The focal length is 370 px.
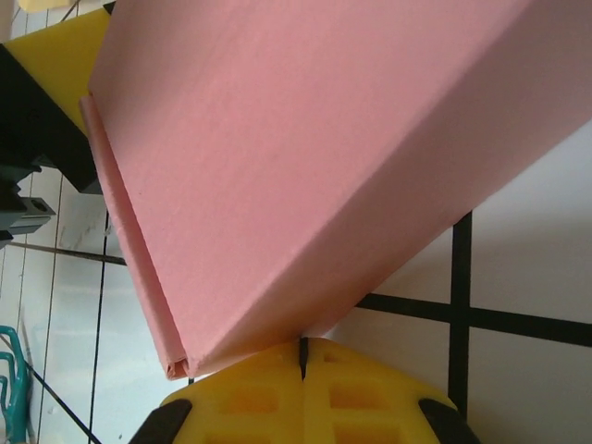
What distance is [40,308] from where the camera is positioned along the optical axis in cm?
29.5

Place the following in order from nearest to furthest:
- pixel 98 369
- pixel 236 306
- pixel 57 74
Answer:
pixel 236 306, pixel 57 74, pixel 98 369

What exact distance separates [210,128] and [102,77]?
0.062m

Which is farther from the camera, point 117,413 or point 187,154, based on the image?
point 117,413

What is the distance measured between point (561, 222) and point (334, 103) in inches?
1.88

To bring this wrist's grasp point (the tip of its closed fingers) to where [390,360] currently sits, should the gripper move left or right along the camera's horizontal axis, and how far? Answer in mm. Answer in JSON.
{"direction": "right", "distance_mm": 20}

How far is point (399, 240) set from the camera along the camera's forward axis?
73 mm

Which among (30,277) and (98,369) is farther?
(30,277)

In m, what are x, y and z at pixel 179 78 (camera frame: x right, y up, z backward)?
(-0.026, 0.033, -0.082)

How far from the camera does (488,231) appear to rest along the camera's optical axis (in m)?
0.074

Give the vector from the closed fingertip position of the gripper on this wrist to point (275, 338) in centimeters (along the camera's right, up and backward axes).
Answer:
(-0.7, 0.9, 0.9)

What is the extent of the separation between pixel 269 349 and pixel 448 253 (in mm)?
45

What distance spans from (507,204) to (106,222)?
20.8 cm

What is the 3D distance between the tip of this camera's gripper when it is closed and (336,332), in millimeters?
11

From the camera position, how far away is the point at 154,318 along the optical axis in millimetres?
82

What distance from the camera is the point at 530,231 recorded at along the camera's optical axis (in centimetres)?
6.9

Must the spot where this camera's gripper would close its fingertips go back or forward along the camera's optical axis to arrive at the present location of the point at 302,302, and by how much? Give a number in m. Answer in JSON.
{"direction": "back", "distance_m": 0.018}

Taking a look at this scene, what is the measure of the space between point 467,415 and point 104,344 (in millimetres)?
192

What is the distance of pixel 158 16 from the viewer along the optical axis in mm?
89

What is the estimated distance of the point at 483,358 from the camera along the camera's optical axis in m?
0.073

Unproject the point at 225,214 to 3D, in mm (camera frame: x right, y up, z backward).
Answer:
(-14, 2, -70)

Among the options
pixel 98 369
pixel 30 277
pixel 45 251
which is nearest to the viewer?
pixel 98 369

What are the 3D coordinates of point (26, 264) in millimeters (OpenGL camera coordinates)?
(-251, -36, -338)

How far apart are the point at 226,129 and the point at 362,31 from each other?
0.103ft

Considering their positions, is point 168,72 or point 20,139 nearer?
point 168,72

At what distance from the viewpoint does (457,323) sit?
3.03 inches

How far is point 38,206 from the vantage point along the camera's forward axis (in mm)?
136
